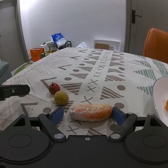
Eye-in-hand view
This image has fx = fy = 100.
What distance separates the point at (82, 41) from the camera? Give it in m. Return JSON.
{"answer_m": 1.654}

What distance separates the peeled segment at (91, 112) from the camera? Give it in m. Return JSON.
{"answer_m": 0.136}

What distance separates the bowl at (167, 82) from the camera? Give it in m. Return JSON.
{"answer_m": 0.157}

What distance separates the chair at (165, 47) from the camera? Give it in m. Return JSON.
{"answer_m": 0.445}

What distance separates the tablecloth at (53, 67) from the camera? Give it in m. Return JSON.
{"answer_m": 0.303}

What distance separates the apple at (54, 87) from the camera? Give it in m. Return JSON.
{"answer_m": 0.195}

